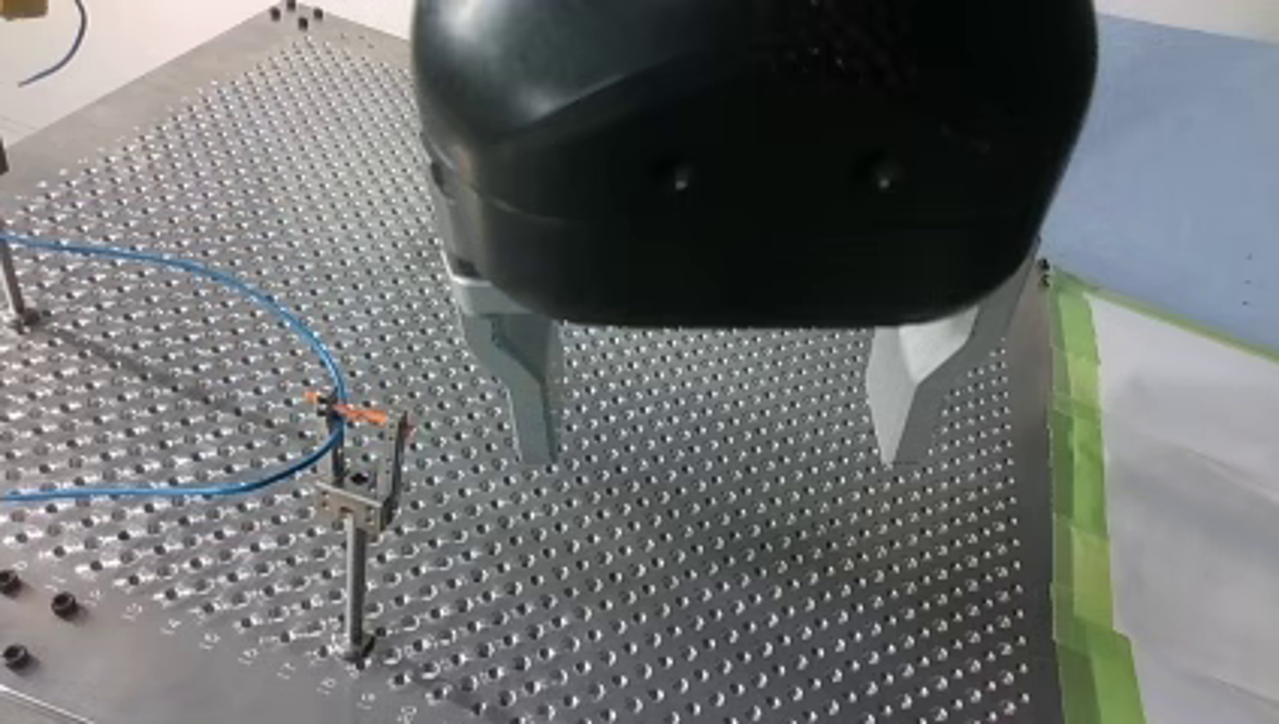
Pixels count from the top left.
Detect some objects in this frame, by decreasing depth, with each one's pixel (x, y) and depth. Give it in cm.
- white paper sheet: [1190, 420]; 77.7 cm
- green tape: [1096, 671]; 55.9 cm
- black screw: [64, 604]; 43.0 cm
- black screw: [16, 656]; 40.9 cm

